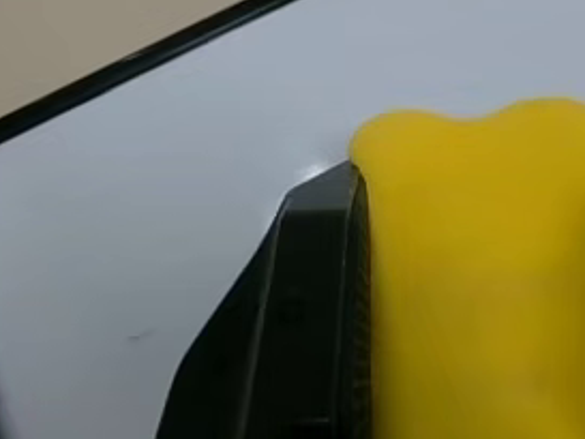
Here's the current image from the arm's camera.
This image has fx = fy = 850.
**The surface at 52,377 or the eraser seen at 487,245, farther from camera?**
the surface at 52,377

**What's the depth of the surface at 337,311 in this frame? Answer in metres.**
0.072m

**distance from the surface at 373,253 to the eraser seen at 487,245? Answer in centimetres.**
1.3cm

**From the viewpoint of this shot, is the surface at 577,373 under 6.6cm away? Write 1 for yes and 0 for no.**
0

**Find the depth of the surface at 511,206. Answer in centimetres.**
9.2cm

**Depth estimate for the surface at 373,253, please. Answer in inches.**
3.7in

